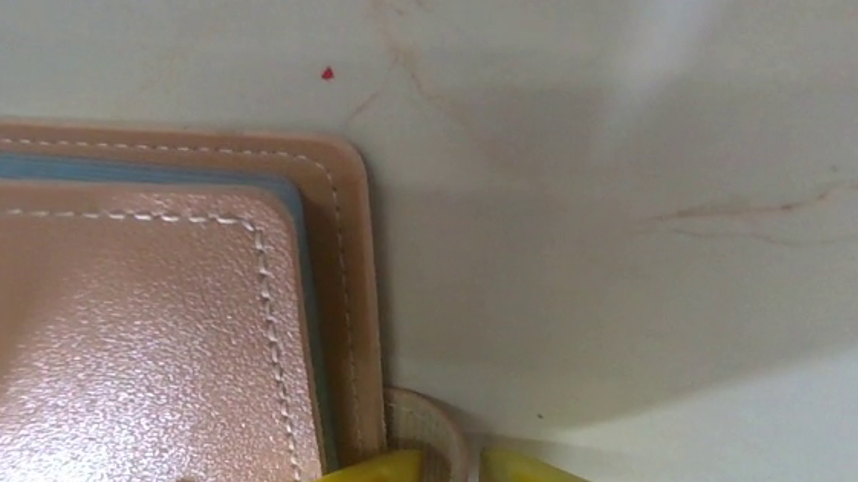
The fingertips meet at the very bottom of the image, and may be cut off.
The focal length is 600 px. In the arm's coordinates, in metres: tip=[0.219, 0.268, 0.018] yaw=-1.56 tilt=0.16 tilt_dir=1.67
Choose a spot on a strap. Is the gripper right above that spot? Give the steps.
Strap: at (421, 424)
Where the gripper would land: (452, 479)
Error right in the picture ≈ -0.005 m
Error up in the picture ≈ 0.009 m
Picture right, in the arm's axes = (cos(yaw), sin(yaw)) = (cos(-1.56), sin(-1.56)) = (0.011, -1.000)
Picture up, in the arm's axes = (-sin(yaw), cos(yaw)) = (1.000, 0.011)
Move = error right × picture right + error up × picture up = -0.005 × (0.011, -1.000) + 0.009 × (1.000, 0.011) = (0.009, 0.005) m
New position = tip + move = (0.219, 0.268) + (0.009, 0.005) = (0.228, 0.273) m
Distance to move = √(0.009² + 0.005²) = 0.010 m
Lined up (within 0.02 m)? 0.010 < 0.02, so yes
